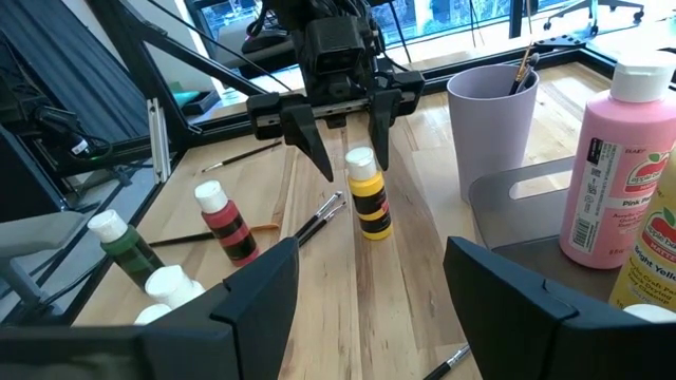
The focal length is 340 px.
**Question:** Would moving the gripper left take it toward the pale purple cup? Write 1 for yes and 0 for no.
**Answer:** 0

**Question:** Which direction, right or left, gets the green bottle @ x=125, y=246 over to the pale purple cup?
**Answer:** right

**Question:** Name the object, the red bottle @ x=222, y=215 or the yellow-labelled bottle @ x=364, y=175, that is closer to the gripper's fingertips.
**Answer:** yellow-labelled bottle

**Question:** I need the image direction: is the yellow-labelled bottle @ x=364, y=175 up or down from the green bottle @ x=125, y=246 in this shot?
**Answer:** up

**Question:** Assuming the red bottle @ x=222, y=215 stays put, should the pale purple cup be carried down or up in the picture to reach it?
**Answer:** down

